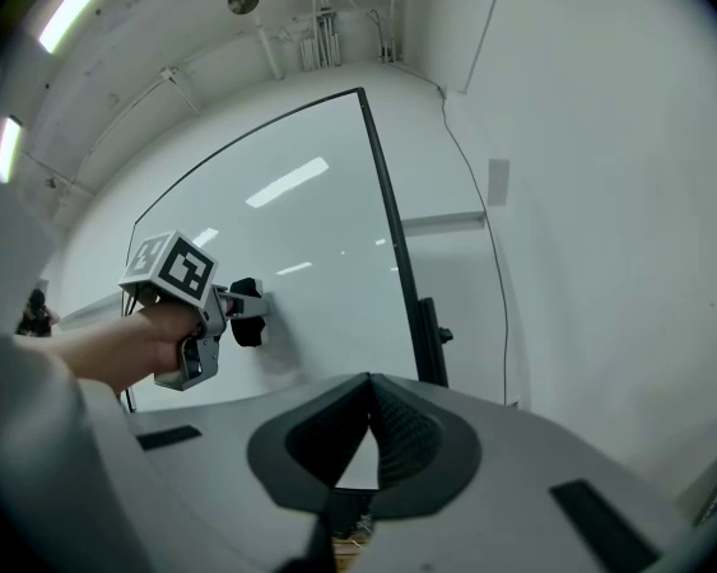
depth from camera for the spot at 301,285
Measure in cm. approx. 32.2cm
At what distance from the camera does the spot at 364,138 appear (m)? approx. 0.340m
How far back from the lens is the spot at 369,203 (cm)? approx. 31.4cm
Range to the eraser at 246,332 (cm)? approx. 28.7cm
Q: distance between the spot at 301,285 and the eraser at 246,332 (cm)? approx. 11.9cm
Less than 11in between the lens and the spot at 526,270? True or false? false
